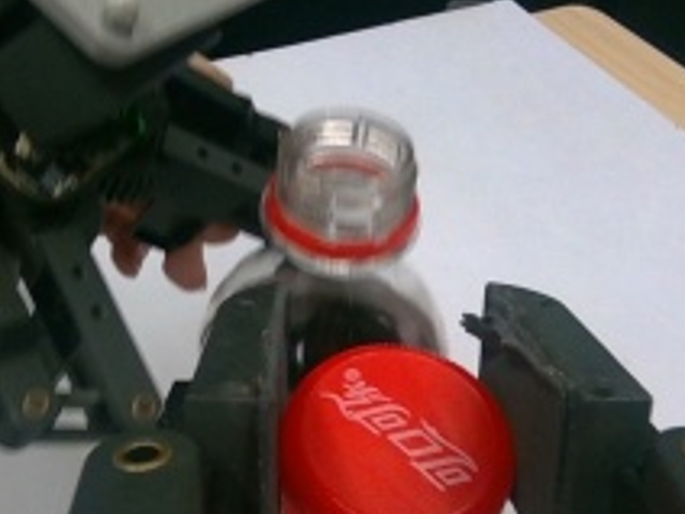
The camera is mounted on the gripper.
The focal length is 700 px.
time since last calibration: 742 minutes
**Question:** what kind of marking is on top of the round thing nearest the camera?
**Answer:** white curly lettering

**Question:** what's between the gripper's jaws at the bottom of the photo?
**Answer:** a red bottle cap

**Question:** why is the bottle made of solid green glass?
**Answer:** it isn't green, the bottle is clear and see-through.

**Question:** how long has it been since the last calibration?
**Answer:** 742 minutes

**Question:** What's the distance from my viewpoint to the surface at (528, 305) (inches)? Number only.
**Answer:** 3.8

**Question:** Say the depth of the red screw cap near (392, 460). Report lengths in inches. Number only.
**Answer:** 3.2

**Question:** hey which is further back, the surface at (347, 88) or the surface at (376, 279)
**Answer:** surface at (347, 88)

